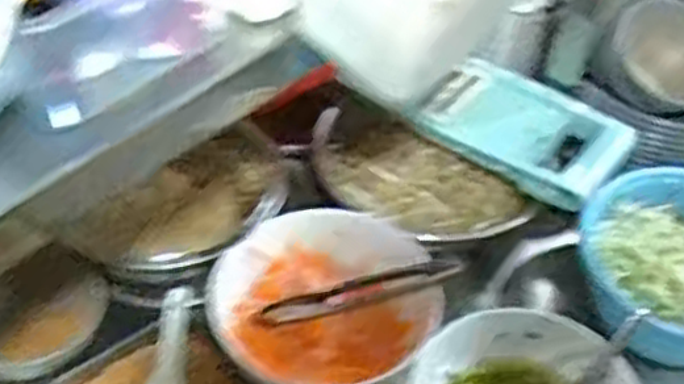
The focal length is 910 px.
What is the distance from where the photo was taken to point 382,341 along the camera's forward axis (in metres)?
0.739

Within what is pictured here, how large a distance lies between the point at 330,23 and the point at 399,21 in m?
0.044

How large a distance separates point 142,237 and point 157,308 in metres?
0.069

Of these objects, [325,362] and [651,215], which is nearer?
[325,362]

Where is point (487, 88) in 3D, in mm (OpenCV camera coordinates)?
(136, -96, 850)

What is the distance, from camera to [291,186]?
81.5 cm

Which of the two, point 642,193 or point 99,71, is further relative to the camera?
point 642,193

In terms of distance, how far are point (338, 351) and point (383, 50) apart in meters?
0.381

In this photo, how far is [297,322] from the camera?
2.381 feet

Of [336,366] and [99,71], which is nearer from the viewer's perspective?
[99,71]

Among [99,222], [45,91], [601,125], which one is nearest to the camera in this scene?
[45,91]

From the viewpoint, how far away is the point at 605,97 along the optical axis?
86.8 cm

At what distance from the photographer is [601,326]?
0.828 metres

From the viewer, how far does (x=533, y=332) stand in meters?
0.719

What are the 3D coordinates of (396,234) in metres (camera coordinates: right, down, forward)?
(0.046, 0.036, 0.762)

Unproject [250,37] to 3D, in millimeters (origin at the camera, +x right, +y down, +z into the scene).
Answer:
(-44, -74, 444)

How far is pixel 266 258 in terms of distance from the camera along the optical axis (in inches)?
30.49

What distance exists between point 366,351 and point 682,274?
0.958ft

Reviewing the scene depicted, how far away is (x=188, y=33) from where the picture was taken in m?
0.429

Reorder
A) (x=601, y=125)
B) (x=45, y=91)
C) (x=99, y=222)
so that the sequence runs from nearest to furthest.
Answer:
(x=45, y=91) → (x=99, y=222) → (x=601, y=125)

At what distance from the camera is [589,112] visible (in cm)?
83.0

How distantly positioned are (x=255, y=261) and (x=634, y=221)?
33.6 centimetres

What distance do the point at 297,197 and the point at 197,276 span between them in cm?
12.0
